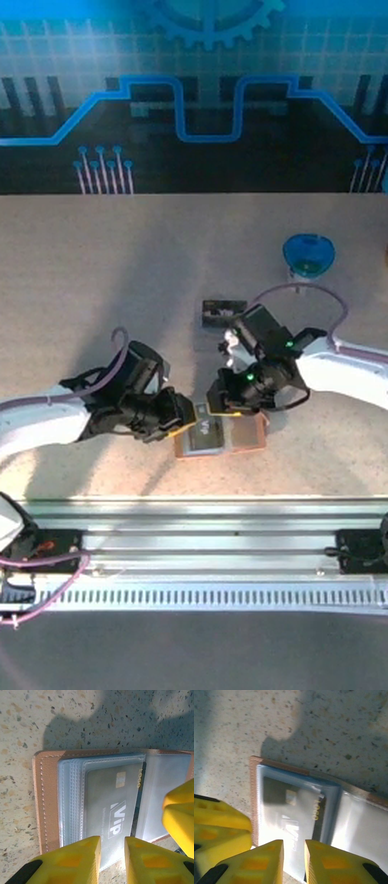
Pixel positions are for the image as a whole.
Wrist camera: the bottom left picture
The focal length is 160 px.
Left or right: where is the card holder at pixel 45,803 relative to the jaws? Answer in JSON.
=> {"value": "left"}
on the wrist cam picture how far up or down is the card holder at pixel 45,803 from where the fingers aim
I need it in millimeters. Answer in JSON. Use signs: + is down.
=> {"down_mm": -24}
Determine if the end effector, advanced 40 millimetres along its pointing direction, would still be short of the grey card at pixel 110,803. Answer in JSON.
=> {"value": false}
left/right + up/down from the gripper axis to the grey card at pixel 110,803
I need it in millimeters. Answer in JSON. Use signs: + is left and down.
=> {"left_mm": 2, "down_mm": -13}
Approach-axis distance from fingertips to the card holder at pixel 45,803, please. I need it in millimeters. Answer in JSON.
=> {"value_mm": 7}
